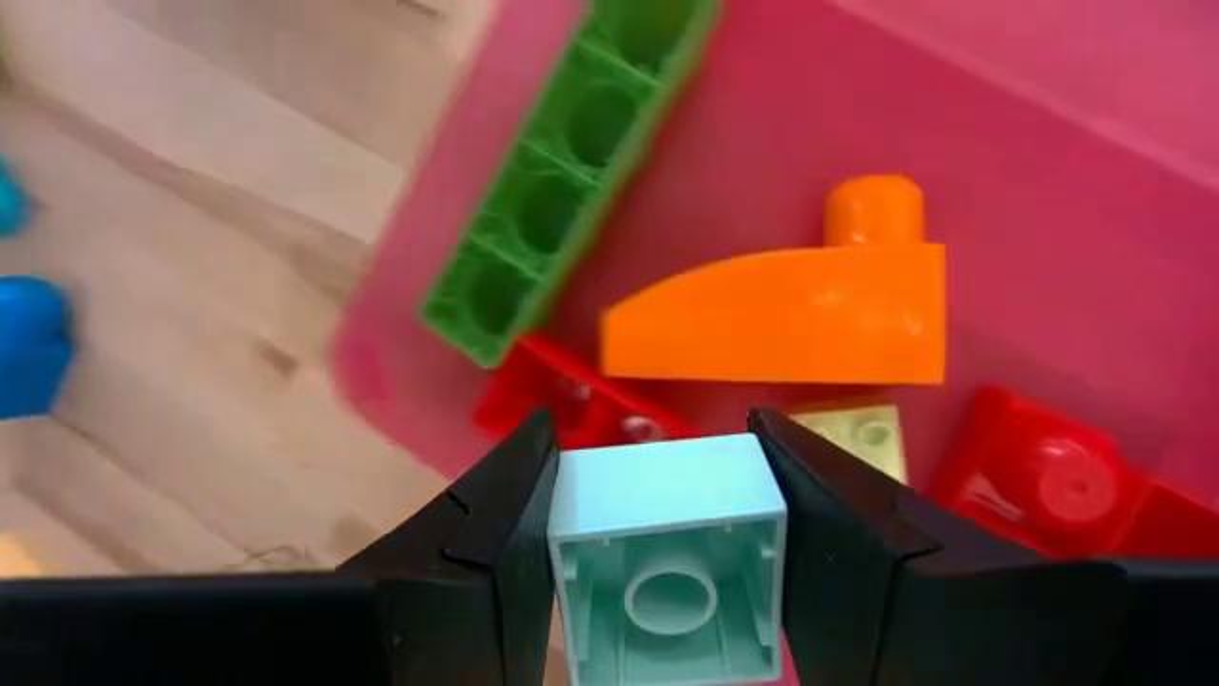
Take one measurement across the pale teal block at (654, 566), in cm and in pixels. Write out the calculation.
Actual span ≈ 3.1 cm
Edge pixels: (553, 577), (783, 554)
Span in the image = sqrt((783 - 553)^2 + (577 - 554)^2) = 231 px
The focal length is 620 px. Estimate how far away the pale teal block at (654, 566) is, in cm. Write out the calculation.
Distance from the camera = focal length * actual span / span in the image = 620 * 3.1 / 231 = 8.3 cm
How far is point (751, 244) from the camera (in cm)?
20.7
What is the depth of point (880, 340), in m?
0.167
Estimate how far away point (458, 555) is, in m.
0.060
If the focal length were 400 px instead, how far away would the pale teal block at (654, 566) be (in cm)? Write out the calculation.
Distance from the camera = focal length * actual span / span in the image = 400 * 3.1 / 231 = 5.4 cm
